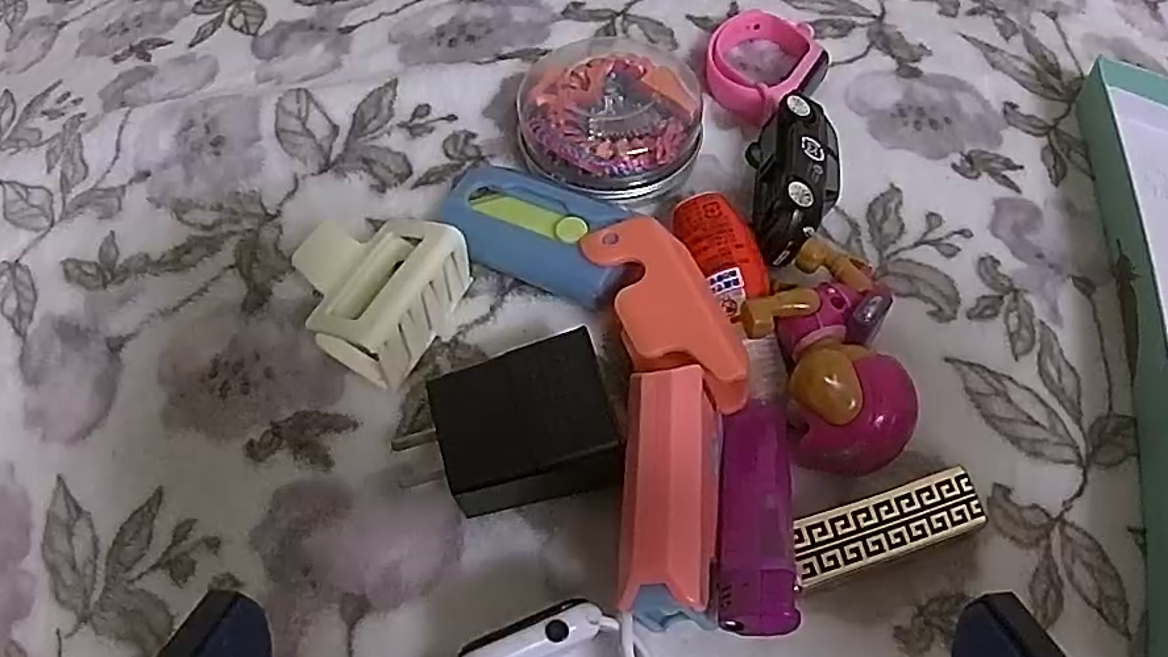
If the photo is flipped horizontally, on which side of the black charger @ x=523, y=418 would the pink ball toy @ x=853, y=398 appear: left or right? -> Left.
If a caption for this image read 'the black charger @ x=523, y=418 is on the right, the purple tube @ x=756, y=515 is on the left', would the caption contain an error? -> Yes.
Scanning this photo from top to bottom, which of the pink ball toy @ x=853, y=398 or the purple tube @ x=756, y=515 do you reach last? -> The purple tube.
